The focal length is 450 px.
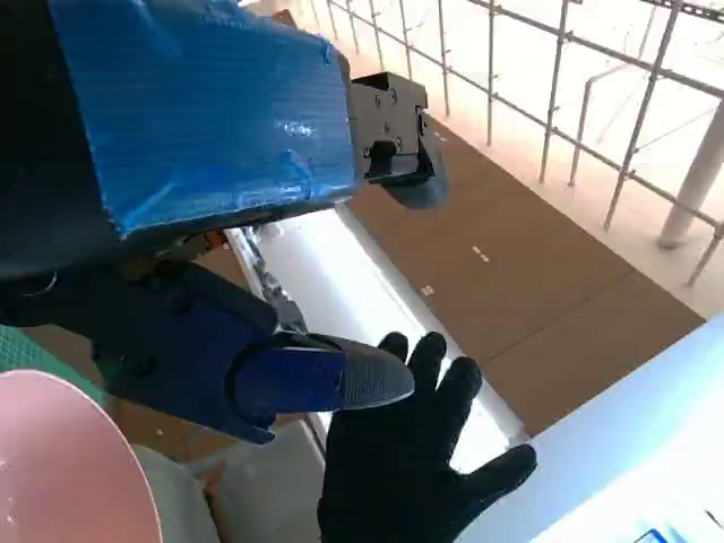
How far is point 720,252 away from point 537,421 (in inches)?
54.60

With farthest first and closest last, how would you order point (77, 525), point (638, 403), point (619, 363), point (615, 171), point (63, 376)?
1. point (615, 171)
2. point (619, 363)
3. point (638, 403)
4. point (63, 376)
5. point (77, 525)

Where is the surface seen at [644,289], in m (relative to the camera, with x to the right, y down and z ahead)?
(1.384, 0.072, 2.148)

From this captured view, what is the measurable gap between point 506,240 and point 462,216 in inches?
12.25

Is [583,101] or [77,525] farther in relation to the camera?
[583,101]

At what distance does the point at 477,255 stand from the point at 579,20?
5.200 ft

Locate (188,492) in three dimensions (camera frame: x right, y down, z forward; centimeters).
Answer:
(-54.0, 68.5, 137.9)

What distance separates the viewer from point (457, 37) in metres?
3.559

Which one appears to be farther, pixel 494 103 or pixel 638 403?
pixel 494 103

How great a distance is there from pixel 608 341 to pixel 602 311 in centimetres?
16.0

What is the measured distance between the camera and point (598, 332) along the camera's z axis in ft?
6.771

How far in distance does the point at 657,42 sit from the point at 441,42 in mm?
1735

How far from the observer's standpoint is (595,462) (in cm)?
115.3

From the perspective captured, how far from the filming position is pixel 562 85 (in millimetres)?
2897

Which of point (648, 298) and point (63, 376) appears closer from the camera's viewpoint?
point (63, 376)

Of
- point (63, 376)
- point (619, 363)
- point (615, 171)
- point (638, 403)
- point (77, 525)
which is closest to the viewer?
point (77, 525)

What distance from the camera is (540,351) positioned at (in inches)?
81.82

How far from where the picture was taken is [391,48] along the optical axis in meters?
4.201

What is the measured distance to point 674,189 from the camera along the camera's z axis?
2.496m

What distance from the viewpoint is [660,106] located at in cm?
244.0

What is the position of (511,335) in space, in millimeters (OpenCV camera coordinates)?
(736, 297, 2155)

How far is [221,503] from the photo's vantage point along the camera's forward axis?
1.469 m

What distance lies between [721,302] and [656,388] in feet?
4.286
